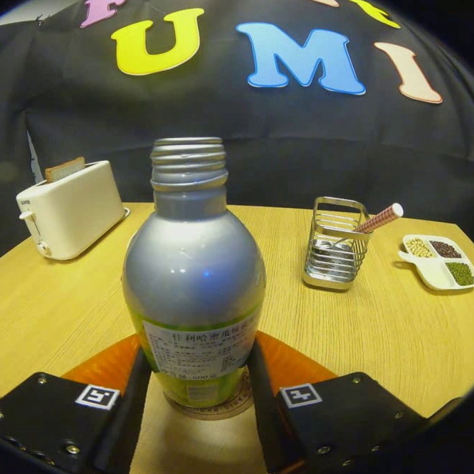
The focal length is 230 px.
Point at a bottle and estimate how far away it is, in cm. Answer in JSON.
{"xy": [193, 275], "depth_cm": 7.2}
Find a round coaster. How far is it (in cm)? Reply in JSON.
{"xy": [216, 413], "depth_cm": 13.3}
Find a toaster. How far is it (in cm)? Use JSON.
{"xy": [72, 208], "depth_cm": 37.8}
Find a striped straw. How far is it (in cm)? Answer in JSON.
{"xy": [380, 218], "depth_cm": 16.0}
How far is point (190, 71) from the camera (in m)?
0.435
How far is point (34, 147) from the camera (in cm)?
74.7
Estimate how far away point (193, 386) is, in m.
0.102
